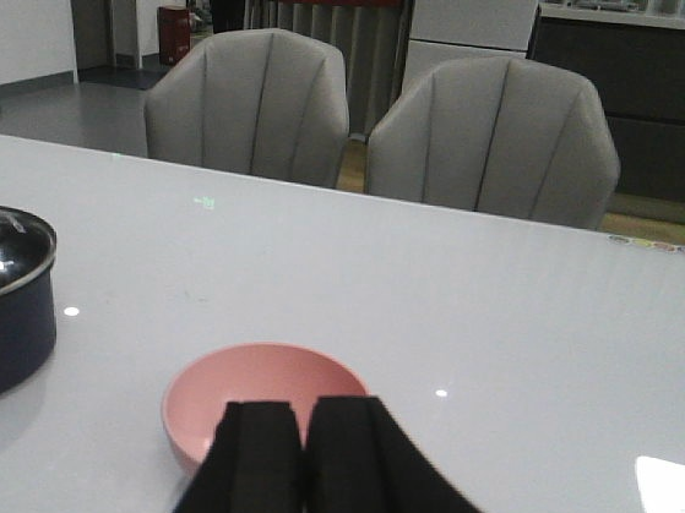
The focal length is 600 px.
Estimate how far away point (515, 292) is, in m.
0.667
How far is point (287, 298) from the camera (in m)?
0.618
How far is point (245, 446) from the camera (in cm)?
9.5
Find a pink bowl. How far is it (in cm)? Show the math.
Pixel: (248, 372)
Opposite edges: (165, 424), (346, 368)
Size in pixels = sqrt((346 - 165)^2 + (424 - 368)^2) = 189 px
Physical size: about 12.6 cm
Distance = focal length * physical size / size in pixels = 600 * 12.6 / 189 = 40.0 cm
